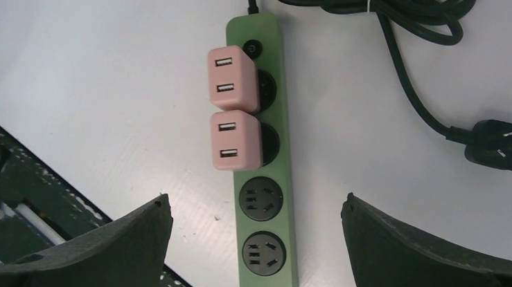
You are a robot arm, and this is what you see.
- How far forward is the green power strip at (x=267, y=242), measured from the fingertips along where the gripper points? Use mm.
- 23 mm
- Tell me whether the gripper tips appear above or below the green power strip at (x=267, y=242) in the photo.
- above
